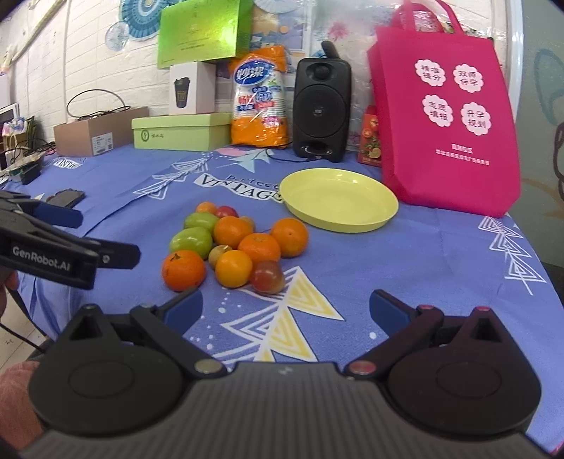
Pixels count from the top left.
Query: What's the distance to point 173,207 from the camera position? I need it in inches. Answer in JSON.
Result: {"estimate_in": 14.4}
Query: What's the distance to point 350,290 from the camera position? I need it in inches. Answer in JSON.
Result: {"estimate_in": 9.0}
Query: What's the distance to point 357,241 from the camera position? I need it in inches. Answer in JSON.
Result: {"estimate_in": 12.2}
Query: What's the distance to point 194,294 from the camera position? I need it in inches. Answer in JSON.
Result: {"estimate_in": 4.3}
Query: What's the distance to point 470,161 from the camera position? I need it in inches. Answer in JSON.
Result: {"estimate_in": 15.0}
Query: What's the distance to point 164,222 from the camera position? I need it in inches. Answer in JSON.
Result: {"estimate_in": 12.8}
